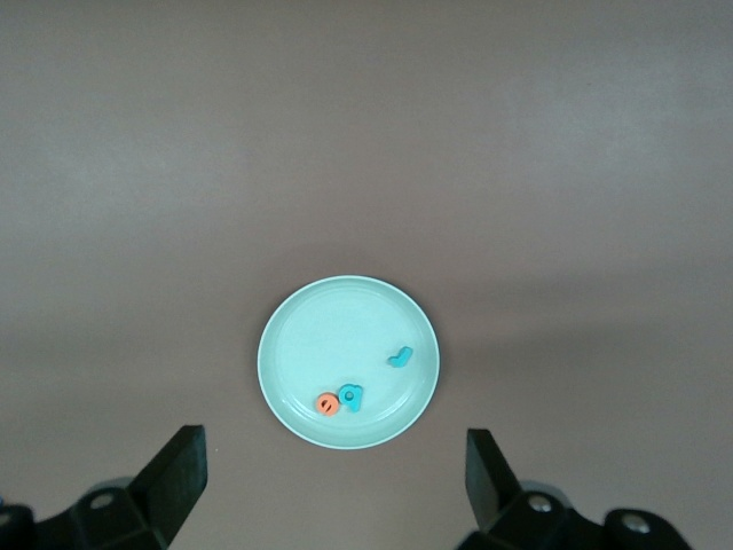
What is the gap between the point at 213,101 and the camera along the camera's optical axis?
0.46m

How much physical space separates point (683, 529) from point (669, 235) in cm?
37.7

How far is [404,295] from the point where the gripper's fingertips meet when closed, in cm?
32.2

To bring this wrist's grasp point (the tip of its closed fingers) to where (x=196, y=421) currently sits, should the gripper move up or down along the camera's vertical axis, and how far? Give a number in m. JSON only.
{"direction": "down", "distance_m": 0.108}

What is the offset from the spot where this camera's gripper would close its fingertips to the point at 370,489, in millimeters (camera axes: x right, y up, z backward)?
(12, -198, -371)

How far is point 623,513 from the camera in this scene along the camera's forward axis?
0.327ft

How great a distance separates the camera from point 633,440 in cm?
54.1

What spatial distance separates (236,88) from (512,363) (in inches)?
17.03

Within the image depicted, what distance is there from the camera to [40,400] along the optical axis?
499 millimetres

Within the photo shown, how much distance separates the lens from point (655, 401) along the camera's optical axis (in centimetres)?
53.5

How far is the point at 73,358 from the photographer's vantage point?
1.618 feet

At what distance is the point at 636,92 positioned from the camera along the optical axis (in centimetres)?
48.2

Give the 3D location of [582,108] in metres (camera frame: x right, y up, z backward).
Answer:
(0.233, 0.185, -0.482)

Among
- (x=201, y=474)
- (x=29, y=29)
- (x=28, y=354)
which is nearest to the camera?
(x=201, y=474)

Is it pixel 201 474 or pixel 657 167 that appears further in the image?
pixel 657 167

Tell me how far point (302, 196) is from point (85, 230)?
23.8 centimetres

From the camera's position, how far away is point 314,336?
0.50m

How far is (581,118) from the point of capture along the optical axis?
0.48 meters

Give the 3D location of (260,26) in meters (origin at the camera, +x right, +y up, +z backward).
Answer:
(-0.112, 0.258, -0.454)

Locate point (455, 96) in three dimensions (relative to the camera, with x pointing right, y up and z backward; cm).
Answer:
(9.2, 19.3, -47.3)

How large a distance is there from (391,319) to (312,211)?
0.487 feet

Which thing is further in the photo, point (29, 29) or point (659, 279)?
point (659, 279)

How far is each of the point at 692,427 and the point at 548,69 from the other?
464 millimetres

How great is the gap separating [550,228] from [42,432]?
625 millimetres

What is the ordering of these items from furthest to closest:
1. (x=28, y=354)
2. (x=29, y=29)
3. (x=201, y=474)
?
(x=28, y=354)
(x=29, y=29)
(x=201, y=474)

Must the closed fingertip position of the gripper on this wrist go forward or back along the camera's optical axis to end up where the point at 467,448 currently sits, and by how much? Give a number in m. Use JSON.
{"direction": "back", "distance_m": 0.019}
